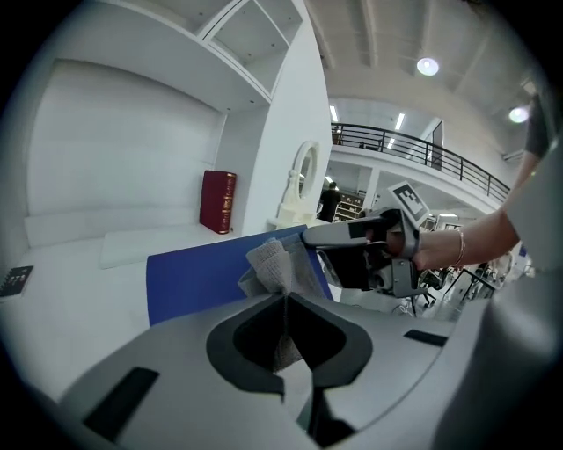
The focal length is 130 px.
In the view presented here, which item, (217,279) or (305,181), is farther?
(305,181)

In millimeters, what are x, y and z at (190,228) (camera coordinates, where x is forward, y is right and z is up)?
(443, -352, -8)

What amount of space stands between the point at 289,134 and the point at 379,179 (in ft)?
12.45

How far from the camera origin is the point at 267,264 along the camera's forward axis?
113 millimetres

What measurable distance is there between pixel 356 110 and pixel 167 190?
17.462ft

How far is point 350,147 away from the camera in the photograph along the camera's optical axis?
3148mm

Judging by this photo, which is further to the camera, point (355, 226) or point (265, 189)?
point (265, 189)

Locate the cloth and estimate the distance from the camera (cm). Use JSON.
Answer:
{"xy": [279, 265], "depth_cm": 11.3}

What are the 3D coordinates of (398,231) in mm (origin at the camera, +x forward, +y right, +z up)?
(139, 146, -7)

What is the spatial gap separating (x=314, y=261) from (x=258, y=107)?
0.53m

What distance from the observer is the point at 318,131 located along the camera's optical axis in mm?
1353

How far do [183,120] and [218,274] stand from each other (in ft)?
1.86

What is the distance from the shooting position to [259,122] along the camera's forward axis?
38.2 centimetres

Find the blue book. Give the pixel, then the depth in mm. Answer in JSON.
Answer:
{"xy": [198, 279], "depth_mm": 117}

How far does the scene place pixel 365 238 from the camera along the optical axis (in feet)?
0.46

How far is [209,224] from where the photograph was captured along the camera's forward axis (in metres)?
0.48

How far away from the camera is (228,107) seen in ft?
1.29

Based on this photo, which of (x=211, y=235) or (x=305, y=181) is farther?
(x=305, y=181)

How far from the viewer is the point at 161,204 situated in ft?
1.25
